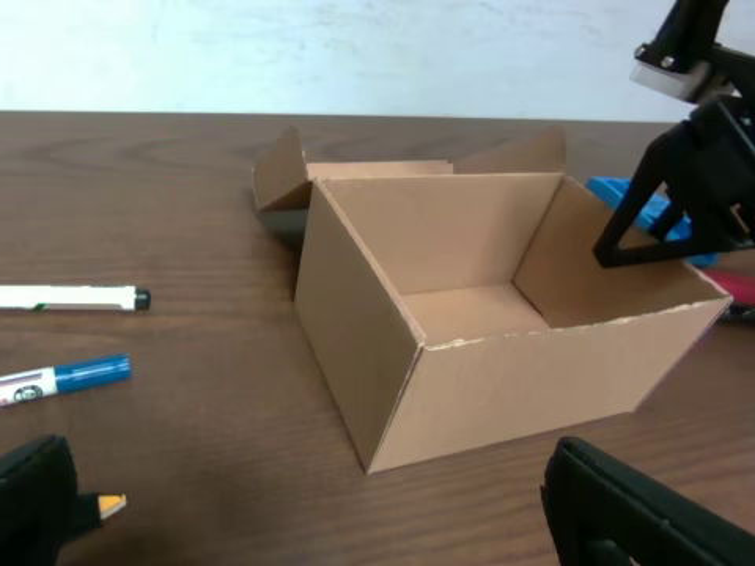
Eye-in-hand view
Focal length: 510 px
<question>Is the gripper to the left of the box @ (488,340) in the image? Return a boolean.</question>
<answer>true</answer>
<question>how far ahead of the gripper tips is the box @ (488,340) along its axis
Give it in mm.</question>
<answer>107 millimetres</answer>
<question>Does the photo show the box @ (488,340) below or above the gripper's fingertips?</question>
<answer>above</answer>
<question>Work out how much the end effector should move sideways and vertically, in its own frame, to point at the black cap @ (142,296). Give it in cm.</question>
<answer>left 10.4 centimetres, down 7.9 centimetres</answer>
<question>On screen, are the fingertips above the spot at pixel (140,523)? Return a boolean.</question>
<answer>true</answer>
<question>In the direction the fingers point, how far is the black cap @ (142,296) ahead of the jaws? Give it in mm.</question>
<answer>219 millimetres</answer>
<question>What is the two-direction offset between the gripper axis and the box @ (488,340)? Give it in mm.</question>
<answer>right 75 millimetres, down 41 millimetres</answer>
